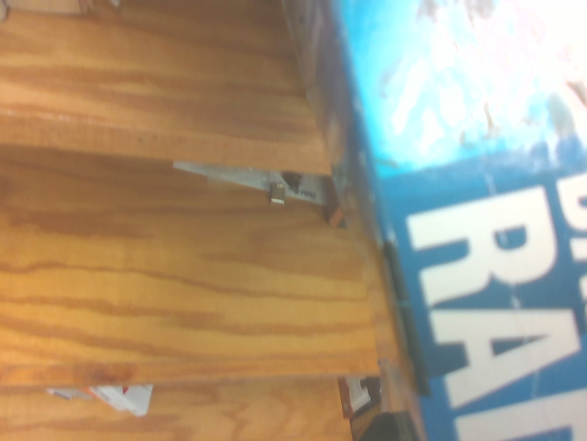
What is the Euclidean distance between the spot at [233, 231] and the spot at [138, 394]?
A: 37 centimetres
B: 18 centimetres
C: 9 centimetres
D: 5 centimetres
A: 37 centimetres
How far away from the viewer does the spot at [210, 411] sit?
A: 46 centimetres
B: 24 centimetres
C: 88 centimetres
C: 88 centimetres
does the camera sit more than 30 centimetres from the spot at [275, 367]
A: No
B: Yes
B: Yes
How far is the spot at [233, 231] from me, looking through this camera?
A: 16 centimetres
B: 31 centimetres
C: 8 centimetres
D: 60 centimetres
D: 60 centimetres
please estimate depth for the spot at [360, 305]
A: 29 centimetres
B: 60 centimetres
B: 60 centimetres
how far apart the spot at [360, 305] and the spot at [210, 411]
A: 10 centimetres
B: 41 centimetres
C: 20 centimetres
D: 83 centimetres
B: 41 centimetres
For the log: distance between the spot at [115, 333] and the spot at [258, 390]?
A: 48 centimetres
B: 28 centimetres
A: 48 centimetres
I'd like the distance from the camera to the spot at [115, 333].
A: 31 centimetres
B: 82 centimetres
C: 50 centimetres
D: 19 centimetres
C: 50 centimetres
